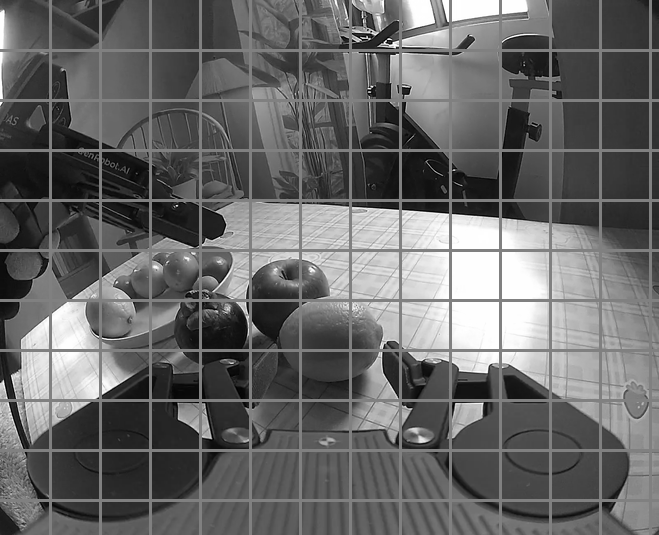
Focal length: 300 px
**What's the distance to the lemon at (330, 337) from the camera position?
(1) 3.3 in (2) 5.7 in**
2

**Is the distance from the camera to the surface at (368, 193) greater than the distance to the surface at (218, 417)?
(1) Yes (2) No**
1

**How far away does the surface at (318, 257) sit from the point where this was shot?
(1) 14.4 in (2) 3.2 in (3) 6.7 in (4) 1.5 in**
1

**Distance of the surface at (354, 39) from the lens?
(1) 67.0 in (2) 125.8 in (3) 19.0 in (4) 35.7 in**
4

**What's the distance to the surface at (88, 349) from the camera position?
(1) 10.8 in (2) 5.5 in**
1

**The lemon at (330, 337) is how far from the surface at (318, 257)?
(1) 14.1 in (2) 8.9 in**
2

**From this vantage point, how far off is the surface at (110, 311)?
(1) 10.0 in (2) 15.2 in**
1

